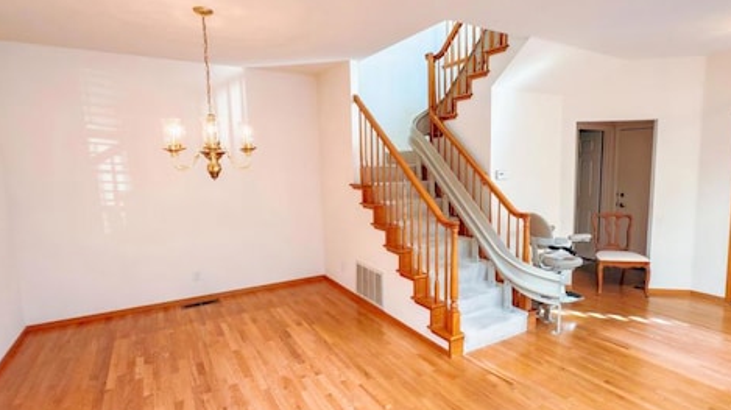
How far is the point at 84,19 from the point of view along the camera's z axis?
3298 millimetres

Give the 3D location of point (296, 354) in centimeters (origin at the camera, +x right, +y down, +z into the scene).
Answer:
(-54, 124, 347)

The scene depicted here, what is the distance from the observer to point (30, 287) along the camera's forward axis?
4262 mm

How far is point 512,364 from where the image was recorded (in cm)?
305

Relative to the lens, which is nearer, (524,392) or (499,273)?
(524,392)

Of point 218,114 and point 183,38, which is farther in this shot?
point 218,114

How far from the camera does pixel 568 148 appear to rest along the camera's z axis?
470 cm

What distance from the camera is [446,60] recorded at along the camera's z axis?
4.94 metres

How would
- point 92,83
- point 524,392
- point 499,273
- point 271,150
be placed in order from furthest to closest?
point 271,150 > point 92,83 > point 499,273 > point 524,392

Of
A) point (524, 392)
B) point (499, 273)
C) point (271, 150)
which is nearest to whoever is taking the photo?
point (524, 392)

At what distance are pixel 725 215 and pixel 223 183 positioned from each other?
5.61 metres

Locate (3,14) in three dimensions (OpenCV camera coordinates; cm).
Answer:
(-250, -133, 325)

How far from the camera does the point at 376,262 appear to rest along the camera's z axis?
430 cm

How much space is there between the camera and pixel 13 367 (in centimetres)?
357

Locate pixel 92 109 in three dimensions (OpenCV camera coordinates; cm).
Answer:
(-259, -92, 436)

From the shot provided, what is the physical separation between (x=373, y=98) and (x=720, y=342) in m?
4.77

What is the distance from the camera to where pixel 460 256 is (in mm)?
4220

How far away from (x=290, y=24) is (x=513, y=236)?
282 cm

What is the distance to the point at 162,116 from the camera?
15.2 ft

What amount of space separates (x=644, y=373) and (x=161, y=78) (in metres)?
5.20

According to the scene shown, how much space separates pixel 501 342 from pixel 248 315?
2564 millimetres

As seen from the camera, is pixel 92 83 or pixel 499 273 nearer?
pixel 499 273

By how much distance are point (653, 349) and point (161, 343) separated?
422cm
